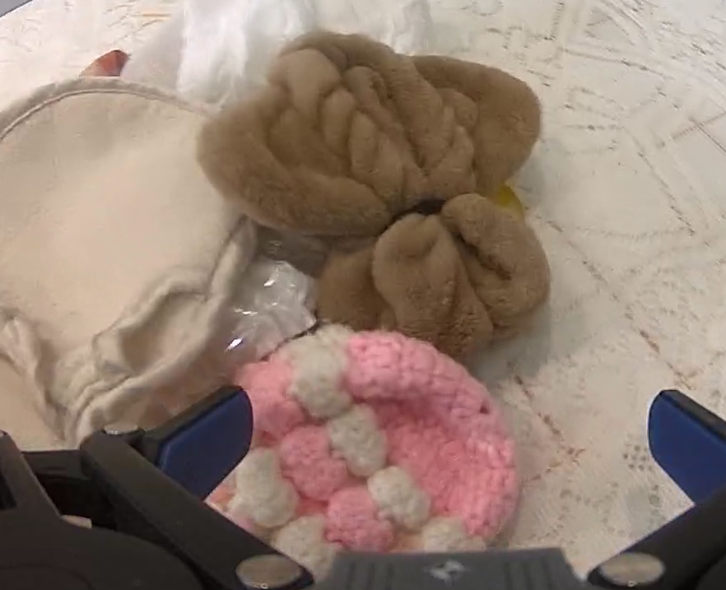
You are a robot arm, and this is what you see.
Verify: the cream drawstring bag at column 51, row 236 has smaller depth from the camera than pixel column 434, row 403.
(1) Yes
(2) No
(2) No
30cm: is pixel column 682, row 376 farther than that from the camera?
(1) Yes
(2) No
(2) No
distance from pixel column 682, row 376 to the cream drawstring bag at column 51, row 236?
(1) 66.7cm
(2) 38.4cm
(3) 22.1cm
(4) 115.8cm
(3) 22.1cm
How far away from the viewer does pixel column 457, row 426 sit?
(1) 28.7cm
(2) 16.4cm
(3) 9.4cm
(2) 16.4cm
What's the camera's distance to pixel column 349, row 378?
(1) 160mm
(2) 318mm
(1) 160mm
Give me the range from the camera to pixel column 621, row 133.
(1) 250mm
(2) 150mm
(1) 250mm
